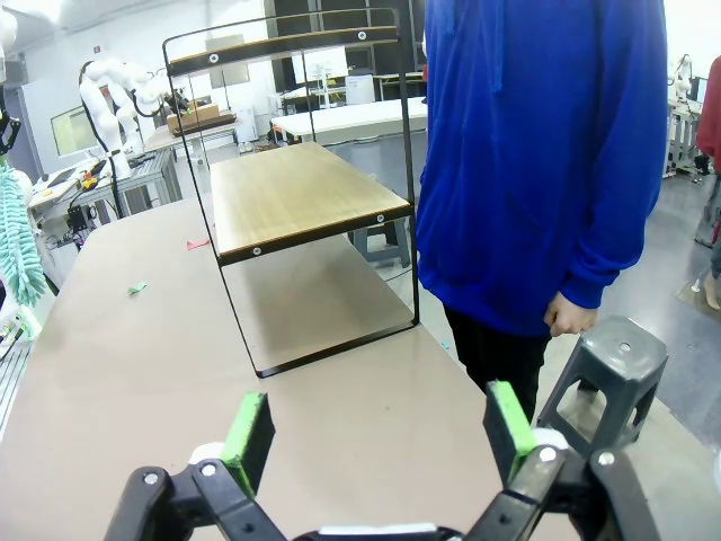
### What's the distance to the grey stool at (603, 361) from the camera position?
93.2 centimeters

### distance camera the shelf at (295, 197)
46.5 centimeters

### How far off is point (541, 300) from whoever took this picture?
57.4 centimeters

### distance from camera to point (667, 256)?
189.5 centimeters

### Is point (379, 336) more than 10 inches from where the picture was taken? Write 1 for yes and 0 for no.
1

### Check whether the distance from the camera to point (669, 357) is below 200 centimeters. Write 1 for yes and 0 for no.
1

